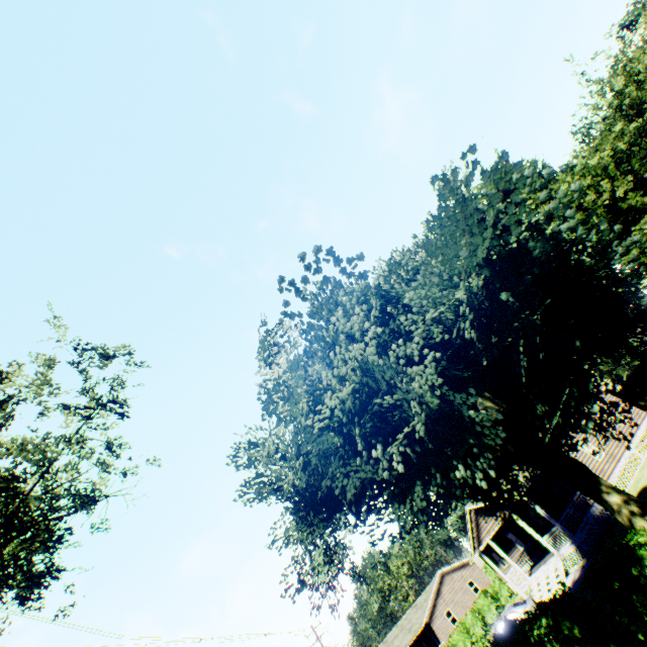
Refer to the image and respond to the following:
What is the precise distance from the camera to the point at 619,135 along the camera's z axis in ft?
94.2

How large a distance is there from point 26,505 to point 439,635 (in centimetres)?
4953

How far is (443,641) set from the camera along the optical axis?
1537 inches

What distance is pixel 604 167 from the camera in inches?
1259

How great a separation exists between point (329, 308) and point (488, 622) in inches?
1630

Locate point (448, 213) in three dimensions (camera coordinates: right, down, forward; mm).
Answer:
(2448, -2151, 6344)

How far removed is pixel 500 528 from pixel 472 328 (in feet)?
112

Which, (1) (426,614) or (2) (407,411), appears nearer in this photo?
(2) (407,411)

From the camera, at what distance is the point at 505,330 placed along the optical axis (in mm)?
7867

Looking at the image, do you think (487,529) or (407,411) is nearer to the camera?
(407,411)

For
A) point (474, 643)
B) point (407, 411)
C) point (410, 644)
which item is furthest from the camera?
point (410, 644)

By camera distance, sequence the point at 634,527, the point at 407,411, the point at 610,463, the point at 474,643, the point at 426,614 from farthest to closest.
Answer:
the point at 426,614
the point at 474,643
the point at 610,463
the point at 634,527
the point at 407,411

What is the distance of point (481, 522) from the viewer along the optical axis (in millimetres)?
26203

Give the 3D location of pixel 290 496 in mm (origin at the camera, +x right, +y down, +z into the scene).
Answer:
(-1147, 6054, 11297)

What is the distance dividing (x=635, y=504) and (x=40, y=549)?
71.9 feet

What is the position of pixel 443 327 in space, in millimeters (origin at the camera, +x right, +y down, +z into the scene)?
(3324, 98, 8977)

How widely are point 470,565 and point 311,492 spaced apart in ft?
162

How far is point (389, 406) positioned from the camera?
7230 millimetres

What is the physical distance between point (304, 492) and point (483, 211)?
9.52 m

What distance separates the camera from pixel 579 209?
3105cm

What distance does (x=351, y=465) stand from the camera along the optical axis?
28.7ft

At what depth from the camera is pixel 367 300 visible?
30.9 feet

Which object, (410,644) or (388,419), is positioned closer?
(388,419)
